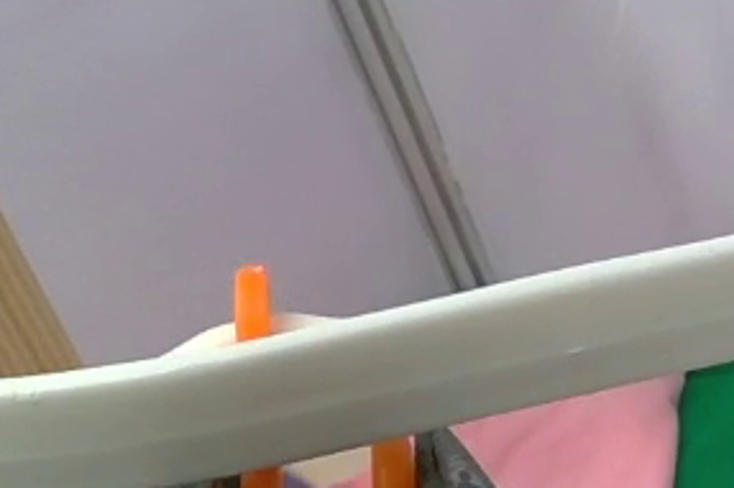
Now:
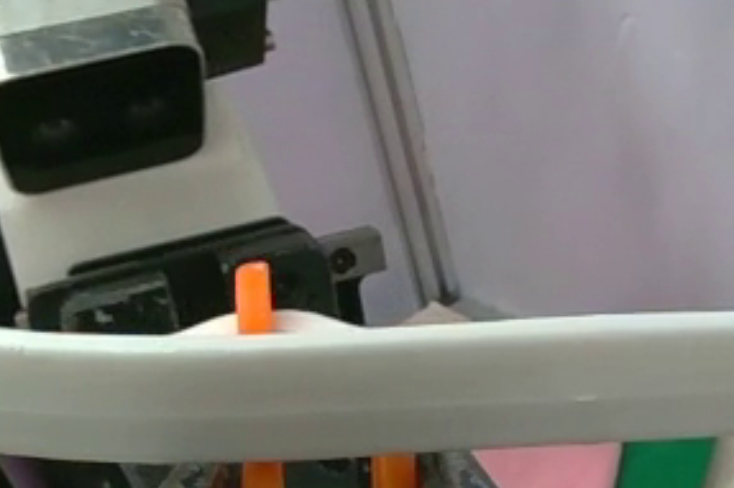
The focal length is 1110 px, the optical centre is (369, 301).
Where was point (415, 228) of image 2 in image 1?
[447, 236]
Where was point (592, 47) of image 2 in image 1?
[592, 29]
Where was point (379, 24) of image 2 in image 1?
[381, 37]
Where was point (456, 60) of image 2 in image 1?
[461, 62]
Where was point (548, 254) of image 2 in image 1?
[582, 243]
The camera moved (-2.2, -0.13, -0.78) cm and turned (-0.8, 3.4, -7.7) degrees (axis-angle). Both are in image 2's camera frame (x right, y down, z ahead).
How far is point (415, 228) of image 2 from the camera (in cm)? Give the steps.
In image 1: (447, 236)
Lens distortion: small
Without the rotation = (447, 236) rotated by (0.8, -3.4, 7.7) degrees = (390, 227)
Parallax in x = 390 - 415 = -25 px
Pixels from centre = 390 - 369 = 21 px
Depth = (focal length × move right - pixels from centre × move ahead) / parallax = (1110 × (-2.2) - 21 × (-0.78)) / (-25) = (-2442 - (-16.38)) / (-25) = -2425.62 / (-25) = 97.0 cm
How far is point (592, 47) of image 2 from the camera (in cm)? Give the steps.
In image 1: (592, 29)
Lens distortion: small
Without the rotation = (592, 29) rotated by (0.8, -3.4, 7.7) degrees = (560, 43)
Parallax in x = 560 - 592 = -32 px
Pixels from centre = 560 - 369 = 191 px
Depth = (focal length × move right - pixels from centre × move ahead) / parallax = (1110 × (-2.2) - 191 × (-0.78)) / (-32) = (-2442 - (-148.98)) / (-32) = -2293.02 / (-32) = 71.7 cm
